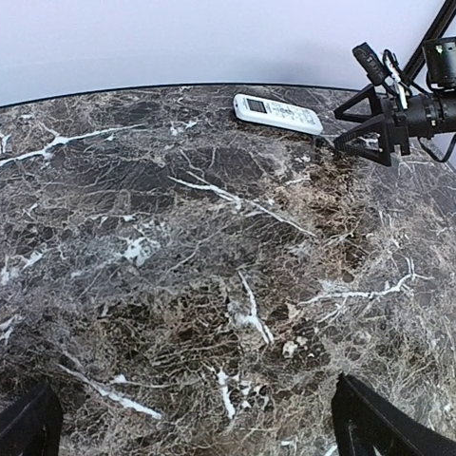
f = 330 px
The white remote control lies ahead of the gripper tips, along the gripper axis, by 379 mm.
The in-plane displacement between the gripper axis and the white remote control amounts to 84 mm right and 66 mm up.
